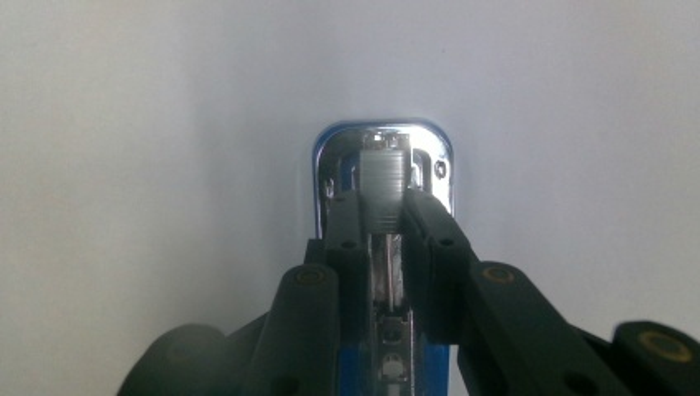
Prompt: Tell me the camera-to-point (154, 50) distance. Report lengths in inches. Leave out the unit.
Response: 6.0

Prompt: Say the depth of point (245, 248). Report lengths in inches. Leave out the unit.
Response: 6.3

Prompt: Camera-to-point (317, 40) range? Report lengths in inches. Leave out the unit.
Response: 6.0

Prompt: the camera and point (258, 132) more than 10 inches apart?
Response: No.

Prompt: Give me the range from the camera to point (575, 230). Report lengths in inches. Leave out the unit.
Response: 6.1

